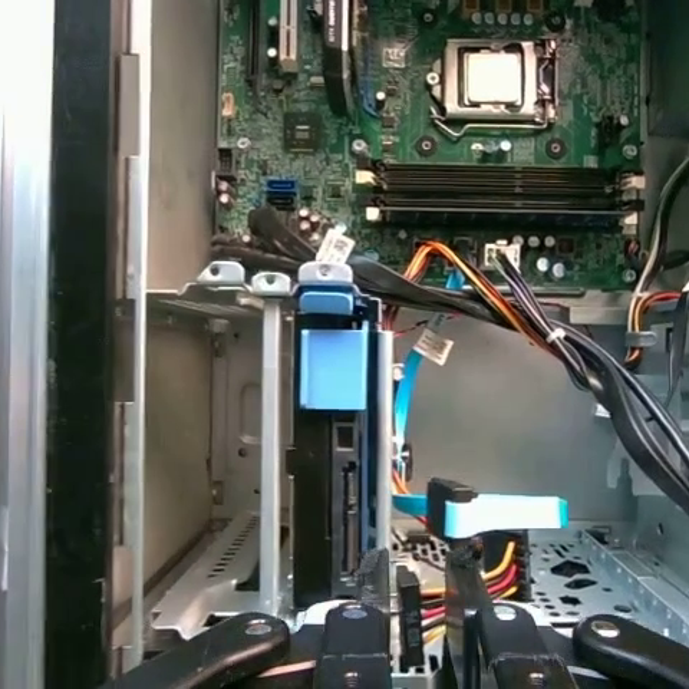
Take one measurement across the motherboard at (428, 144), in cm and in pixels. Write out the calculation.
Real size ≈ 24.3 cm
Edges: (218, 144), (640, 144)
Size in pixels = 640 − 218 = 422 px
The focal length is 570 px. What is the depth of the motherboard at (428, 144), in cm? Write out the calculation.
Depth = focal length × real size ÷ size in pixels = 570 × 24.3 ÷ 422 = 32.8 cm
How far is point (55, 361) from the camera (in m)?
0.166
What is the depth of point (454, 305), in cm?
26.6
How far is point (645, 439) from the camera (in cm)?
22.4
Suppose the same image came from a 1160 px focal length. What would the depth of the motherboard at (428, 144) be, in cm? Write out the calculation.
Depth = focal length × real size ÷ size in pixels = 1160 × 24.3 ÷ 422 = 66.8 cm
